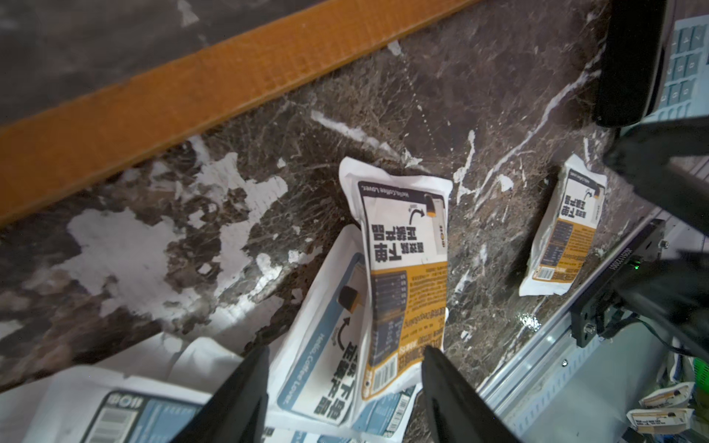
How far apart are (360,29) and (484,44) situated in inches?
4.04

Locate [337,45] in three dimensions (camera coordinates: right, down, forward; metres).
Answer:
(-0.003, -0.065, 0.099)

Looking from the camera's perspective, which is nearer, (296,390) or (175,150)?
(175,150)

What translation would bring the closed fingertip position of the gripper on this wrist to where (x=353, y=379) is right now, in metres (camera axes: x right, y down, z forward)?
(0.004, 0.032, 0.043)

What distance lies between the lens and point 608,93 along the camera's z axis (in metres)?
0.214

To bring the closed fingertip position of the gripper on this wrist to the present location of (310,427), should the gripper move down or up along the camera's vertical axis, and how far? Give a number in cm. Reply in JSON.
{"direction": "down", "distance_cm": 5.3}

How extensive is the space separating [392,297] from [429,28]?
13.8cm

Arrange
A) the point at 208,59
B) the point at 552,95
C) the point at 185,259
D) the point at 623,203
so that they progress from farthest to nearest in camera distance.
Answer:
the point at 623,203 > the point at 552,95 > the point at 185,259 > the point at 208,59

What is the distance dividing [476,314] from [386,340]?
0.459 feet

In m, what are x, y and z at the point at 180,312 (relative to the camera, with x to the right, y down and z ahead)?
(-0.078, 0.041, 0.117)

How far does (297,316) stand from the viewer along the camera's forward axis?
126 millimetres

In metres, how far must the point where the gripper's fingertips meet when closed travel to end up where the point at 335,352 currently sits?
0.041

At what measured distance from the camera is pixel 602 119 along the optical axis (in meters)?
0.221

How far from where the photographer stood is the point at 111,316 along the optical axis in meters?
0.106

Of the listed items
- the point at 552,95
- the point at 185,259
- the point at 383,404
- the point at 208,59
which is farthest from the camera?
the point at 552,95

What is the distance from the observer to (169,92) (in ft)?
0.265

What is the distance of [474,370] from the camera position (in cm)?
23.6

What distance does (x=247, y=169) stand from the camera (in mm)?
115

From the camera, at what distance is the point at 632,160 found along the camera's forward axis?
0.246 m

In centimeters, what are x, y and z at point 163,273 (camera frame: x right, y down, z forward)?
(-8.1, 2.2, 11.1)

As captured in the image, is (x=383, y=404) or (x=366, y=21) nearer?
(x=366, y=21)

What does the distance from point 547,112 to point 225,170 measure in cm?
23.7

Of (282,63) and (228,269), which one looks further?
(228,269)

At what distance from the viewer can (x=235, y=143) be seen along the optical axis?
0.111 metres

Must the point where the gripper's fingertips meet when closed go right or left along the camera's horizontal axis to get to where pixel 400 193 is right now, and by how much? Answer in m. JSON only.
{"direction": "right", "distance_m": 0.029}

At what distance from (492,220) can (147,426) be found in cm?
23.2

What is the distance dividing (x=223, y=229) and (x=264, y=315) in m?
0.050
